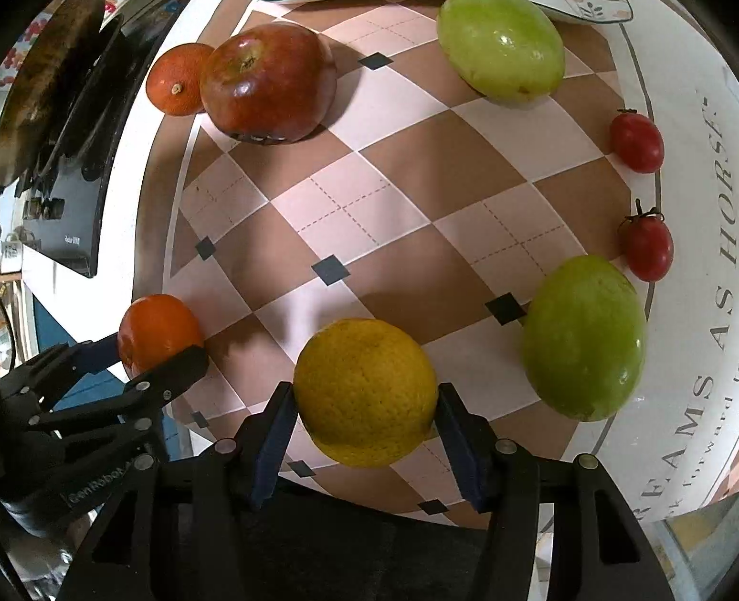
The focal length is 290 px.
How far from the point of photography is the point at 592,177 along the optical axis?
4.08 inches

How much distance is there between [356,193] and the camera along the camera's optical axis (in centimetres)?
13.3

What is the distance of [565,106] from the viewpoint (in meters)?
0.10

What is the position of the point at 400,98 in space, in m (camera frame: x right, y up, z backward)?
(0.016, 0.101, -0.122)

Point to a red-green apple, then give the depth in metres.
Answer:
(268, 81), 0.088 metres

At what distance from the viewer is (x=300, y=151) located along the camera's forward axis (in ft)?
0.45

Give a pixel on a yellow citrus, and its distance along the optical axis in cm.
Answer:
(364,370), 9.2 cm

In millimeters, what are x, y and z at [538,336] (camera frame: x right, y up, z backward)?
(59, -12, -90)

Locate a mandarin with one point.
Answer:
[177, 85]

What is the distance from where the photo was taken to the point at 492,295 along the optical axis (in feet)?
0.41

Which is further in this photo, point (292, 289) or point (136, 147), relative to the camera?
point (136, 147)

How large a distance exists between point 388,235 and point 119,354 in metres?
0.18

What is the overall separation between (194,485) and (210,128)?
197mm

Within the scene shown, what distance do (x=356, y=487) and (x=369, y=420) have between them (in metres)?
0.10

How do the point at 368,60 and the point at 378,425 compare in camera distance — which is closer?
the point at 378,425

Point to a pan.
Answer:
(42, 84)

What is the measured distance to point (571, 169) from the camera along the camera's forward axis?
107 millimetres

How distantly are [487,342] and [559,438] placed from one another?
0.07 metres

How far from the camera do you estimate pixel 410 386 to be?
0.09 meters

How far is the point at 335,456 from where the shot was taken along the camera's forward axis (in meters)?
0.10
